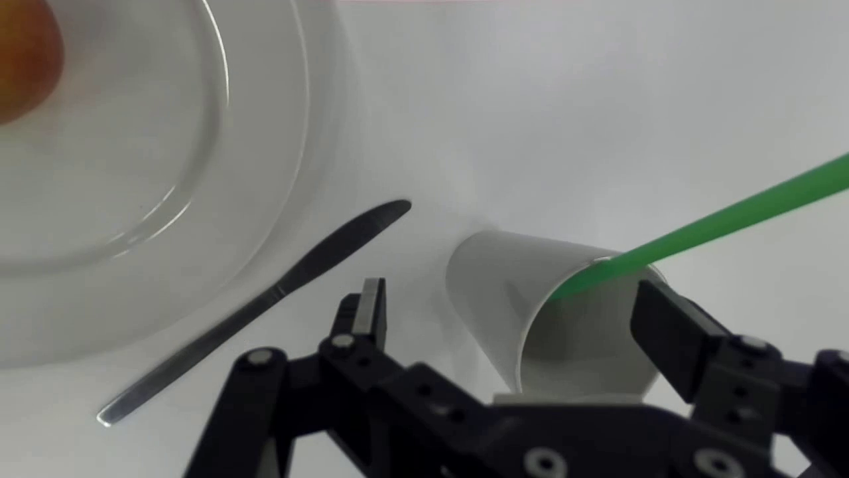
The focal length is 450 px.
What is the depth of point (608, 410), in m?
0.086
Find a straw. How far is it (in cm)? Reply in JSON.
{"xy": [696, 232], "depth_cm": 14.5}
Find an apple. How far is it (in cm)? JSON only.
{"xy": [26, 60], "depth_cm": 15.0}
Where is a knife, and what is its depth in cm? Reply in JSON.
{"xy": [252, 310], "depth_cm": 25.5}
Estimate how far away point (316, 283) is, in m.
0.264
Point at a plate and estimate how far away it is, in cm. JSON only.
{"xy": [264, 133], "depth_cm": 21.7}
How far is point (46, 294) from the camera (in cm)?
20.6
